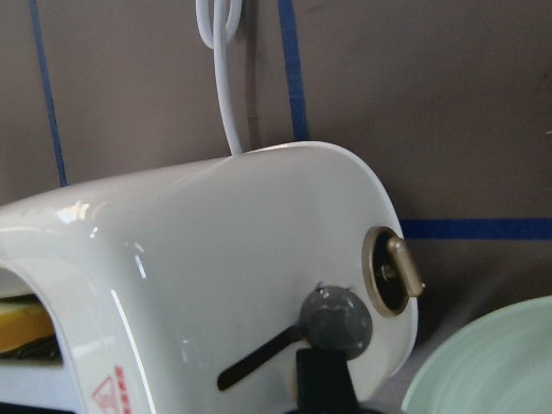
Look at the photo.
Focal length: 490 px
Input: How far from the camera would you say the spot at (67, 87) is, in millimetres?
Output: 396 millimetres
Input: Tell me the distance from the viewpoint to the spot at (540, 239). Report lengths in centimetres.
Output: 21.5 centimetres
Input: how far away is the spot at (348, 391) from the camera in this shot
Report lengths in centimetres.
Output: 13.1 centimetres
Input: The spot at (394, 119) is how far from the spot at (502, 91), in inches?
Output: 2.0 inches
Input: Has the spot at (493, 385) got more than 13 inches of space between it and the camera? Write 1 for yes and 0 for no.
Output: 0
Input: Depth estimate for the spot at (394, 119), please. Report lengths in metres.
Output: 0.245 metres
